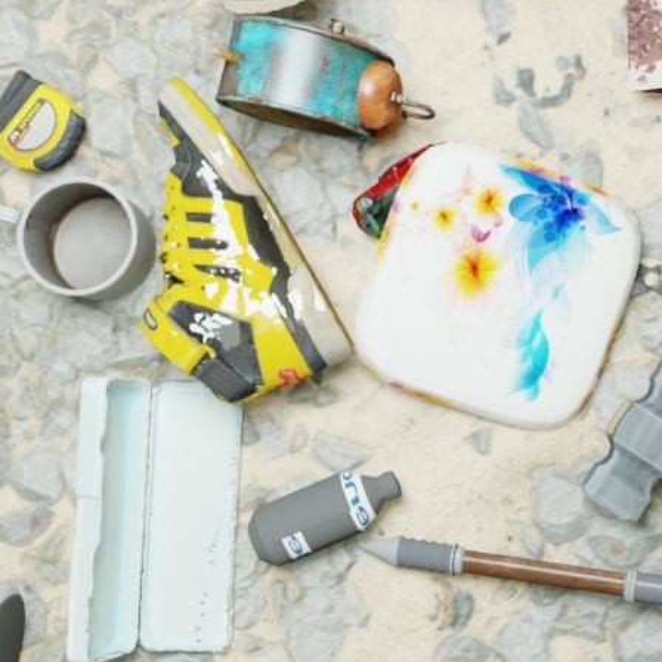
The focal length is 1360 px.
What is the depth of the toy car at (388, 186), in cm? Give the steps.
Opposite edges: (427, 145), (372, 237)
Real size ~ 8.0 cm
Size in the image = sqrt((427 - 372)**2 + (237 - 145)**2) = 107 px
Depth = focal length * real size / size in the image = 1360 * 8.0 / 107 = 101.7 cm
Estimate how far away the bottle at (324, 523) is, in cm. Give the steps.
Opposite edges: (252, 544), (398, 482)
Real size ~ 11.4 cm
Size in the image = sqrt((398 - 252)**2 + (544 - 482)**2) = 159 px
Depth = focal length * real size / size in the image = 1360 * 11.4 / 159 = 97.5 cm
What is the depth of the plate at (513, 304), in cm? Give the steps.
Opposite edges: (363, 288), (633, 288)
Real size ~ 19.5 cm
Size in the image = 633 - 363 = 270 px
Depth = focal length * real size / size in the image = 1360 * 19.5 / 270 = 98.2 cm
